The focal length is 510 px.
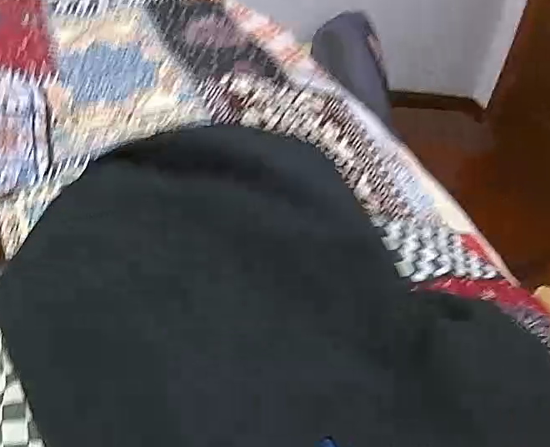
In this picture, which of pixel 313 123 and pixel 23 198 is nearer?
pixel 23 198

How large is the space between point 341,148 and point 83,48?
1.110ft

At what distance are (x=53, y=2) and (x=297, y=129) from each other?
39.3 centimetres

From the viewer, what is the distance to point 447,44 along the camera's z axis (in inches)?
81.50

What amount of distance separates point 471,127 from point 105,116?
1992 millimetres

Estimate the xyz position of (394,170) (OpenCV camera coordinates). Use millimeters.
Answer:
(145, -65, 600)

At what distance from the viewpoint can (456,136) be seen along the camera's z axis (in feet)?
6.68

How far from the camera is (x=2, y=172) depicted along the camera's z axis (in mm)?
452

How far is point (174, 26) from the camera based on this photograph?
645 millimetres

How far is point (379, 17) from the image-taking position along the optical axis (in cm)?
182.0

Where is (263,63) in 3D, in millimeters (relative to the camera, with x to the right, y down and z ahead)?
(-6, -197, 612)

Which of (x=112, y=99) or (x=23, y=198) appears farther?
(x=112, y=99)

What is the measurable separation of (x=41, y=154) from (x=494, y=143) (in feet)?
6.74

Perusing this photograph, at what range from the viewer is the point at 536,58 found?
192.5cm

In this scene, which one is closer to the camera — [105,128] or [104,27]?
[105,128]

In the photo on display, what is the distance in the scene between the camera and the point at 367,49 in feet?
5.20

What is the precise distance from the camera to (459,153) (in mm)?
1924

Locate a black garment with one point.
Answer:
(267, 335)
